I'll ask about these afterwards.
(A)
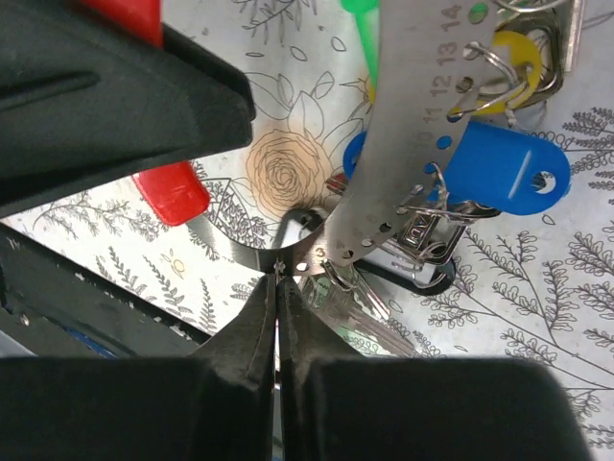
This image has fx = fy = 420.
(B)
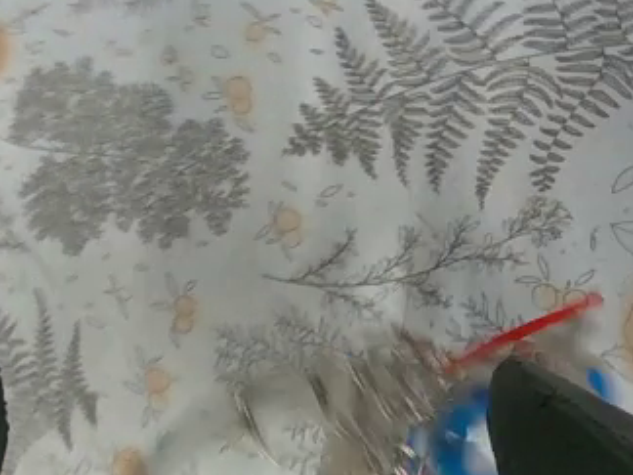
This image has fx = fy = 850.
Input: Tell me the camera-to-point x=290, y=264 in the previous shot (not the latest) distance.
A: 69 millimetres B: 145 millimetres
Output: B
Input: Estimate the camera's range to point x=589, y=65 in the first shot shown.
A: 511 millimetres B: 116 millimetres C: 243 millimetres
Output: B
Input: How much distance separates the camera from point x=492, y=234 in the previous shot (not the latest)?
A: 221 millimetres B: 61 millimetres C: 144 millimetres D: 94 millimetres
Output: C
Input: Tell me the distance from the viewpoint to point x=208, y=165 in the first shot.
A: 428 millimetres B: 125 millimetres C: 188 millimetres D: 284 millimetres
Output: C
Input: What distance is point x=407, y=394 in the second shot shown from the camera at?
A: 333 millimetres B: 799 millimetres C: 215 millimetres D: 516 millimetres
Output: A
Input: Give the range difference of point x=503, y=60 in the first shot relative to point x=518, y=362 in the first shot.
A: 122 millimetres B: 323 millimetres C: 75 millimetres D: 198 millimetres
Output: C
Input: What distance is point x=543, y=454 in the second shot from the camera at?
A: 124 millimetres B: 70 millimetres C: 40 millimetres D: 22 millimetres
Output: A
